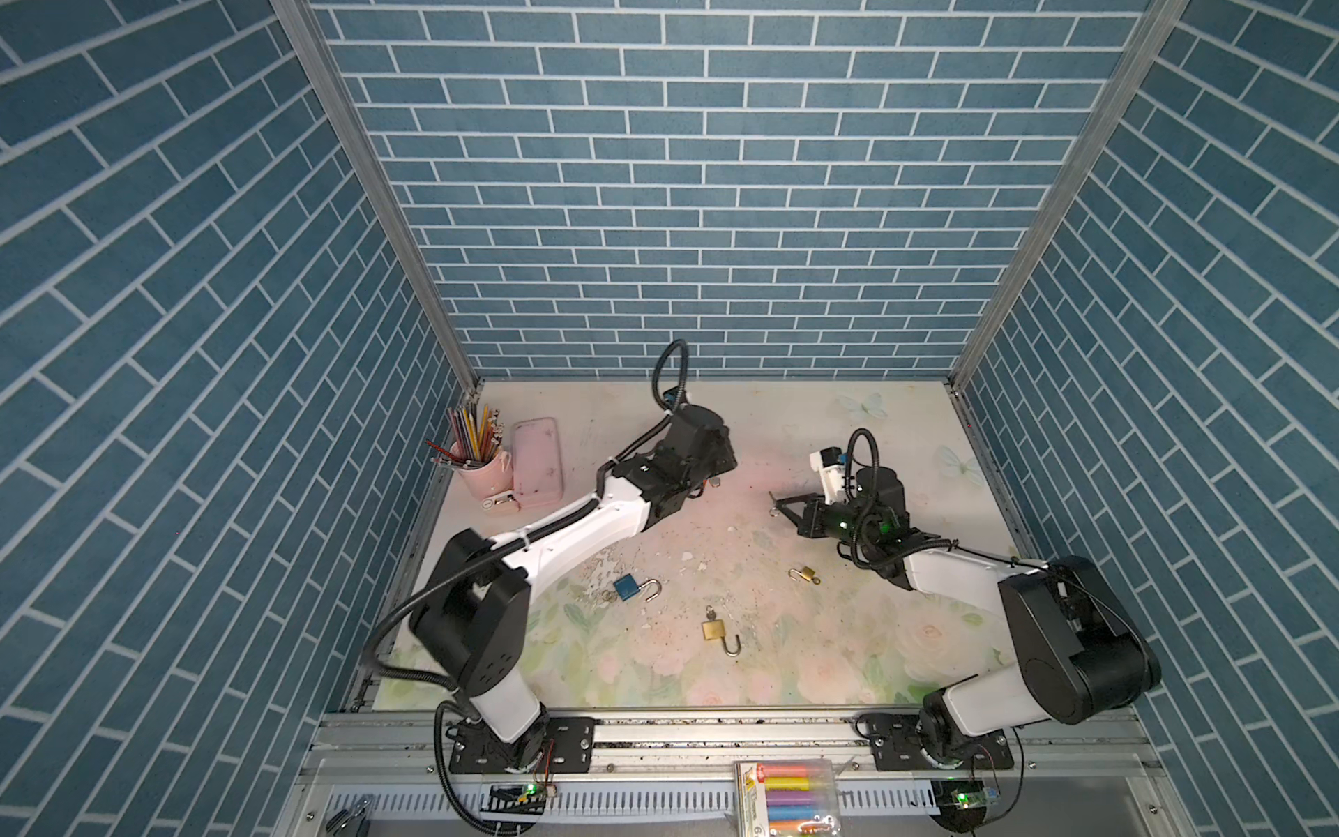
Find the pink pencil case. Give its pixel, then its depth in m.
(535, 441), 1.100 m
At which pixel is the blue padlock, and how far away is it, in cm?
(626, 587), 89.4 cm
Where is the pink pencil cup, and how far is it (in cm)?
(494, 478), 98.5 cm
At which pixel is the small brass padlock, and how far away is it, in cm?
(805, 572), 92.6 cm
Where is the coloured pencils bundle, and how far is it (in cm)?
(475, 437), 97.1 cm
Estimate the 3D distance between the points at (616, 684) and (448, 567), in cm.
45.4
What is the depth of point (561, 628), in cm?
86.5
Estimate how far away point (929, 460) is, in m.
1.10
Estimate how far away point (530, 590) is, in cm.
45.4
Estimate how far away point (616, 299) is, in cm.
109.8
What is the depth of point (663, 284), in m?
1.06
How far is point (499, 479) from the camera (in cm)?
98.1
